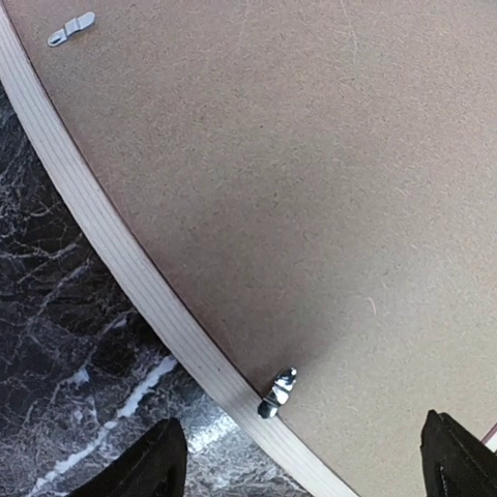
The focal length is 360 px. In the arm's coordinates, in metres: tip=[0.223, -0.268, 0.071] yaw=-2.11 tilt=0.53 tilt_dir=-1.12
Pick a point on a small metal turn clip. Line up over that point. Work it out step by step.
Small metal turn clip: pixel (276, 398)
Where the gripper would land: (272, 390)
Offset right in the picture ≈ 0.002 m
Offset up in the picture ≈ -0.003 m
Picture right, in the arm's axes = (cos(yaw), sin(yaw)) = (cos(-2.11), sin(-2.11)) = (-0.513, -0.858)
Picture up, in the arm's axes = (-sin(yaw), cos(yaw)) = (0.858, -0.513)
Move = offset right × picture right + offset up × picture up = 0.002 × (-0.513, -0.858) + (-0.003) × (0.858, -0.513) = (-0.004, 0.000) m
New position = tip + move = (0.223, -0.268) + (-0.004, 0.000) = (0.219, -0.268) m
Distance to move = √((-0.004)² + 0.000²) = 0.004 m
Already lined up (within 0.02 m)? 0.004 < 0.02, so yes
